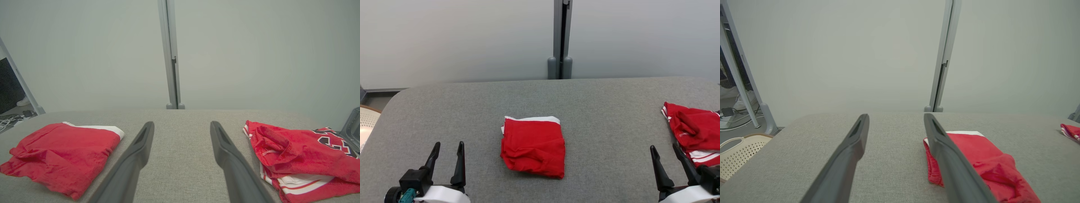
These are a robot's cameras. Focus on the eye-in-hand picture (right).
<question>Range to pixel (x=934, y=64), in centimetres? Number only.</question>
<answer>73.7</answer>
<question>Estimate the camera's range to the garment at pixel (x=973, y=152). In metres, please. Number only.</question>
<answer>0.248</answer>
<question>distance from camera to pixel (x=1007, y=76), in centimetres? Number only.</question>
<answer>77.4</answer>
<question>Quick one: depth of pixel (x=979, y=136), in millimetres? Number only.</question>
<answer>299</answer>
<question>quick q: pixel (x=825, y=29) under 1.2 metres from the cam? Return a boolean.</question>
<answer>true</answer>
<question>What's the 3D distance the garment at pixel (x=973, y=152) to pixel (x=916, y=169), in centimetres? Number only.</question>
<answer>11.0</answer>
